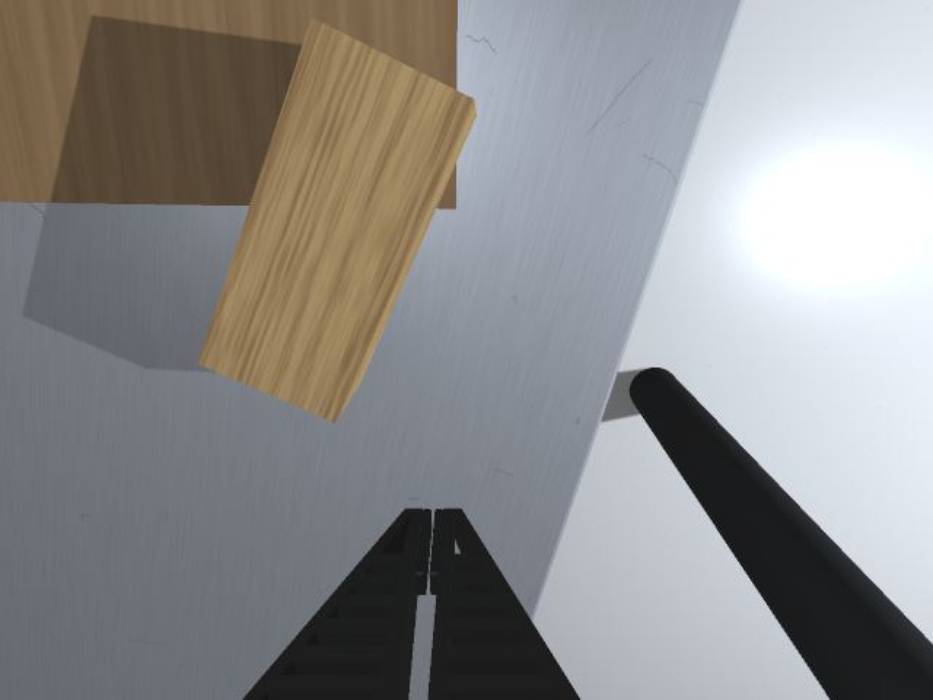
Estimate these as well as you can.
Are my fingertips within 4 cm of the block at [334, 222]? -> No.
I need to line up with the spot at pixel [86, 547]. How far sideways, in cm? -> Should be 17.9 cm left.
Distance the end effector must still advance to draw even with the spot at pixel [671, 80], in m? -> That'd be 0.113 m.
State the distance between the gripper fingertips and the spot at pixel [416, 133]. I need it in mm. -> It's 113 mm.
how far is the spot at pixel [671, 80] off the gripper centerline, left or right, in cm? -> From here, 8.3 cm right.
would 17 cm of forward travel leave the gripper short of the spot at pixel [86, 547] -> No.
